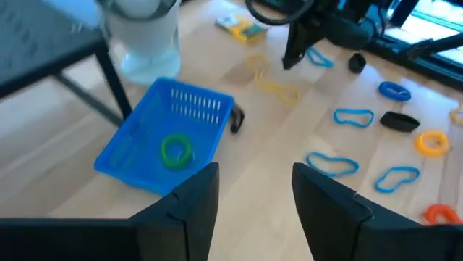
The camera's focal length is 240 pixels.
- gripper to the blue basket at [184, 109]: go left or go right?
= left
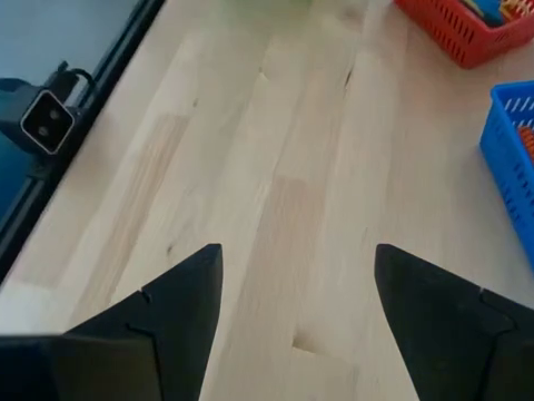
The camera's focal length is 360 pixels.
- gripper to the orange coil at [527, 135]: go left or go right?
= right
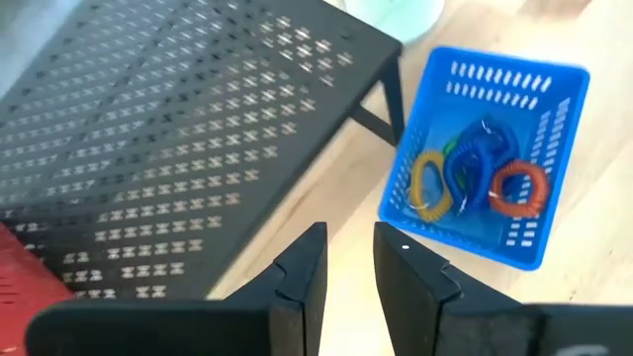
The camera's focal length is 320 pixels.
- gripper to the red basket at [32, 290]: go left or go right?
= left
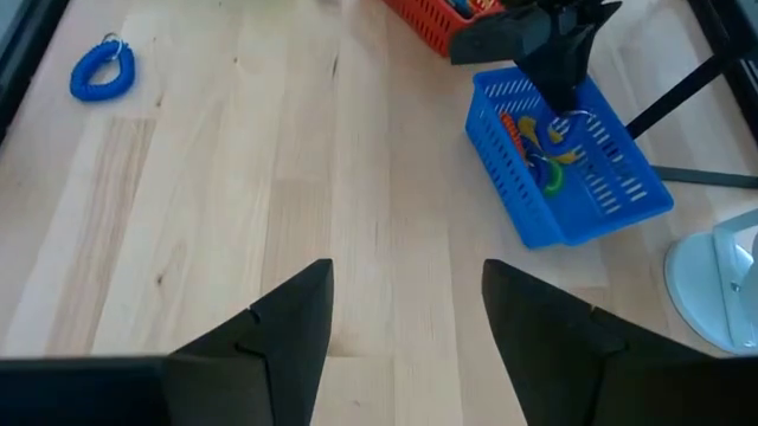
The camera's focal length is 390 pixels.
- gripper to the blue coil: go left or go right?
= left
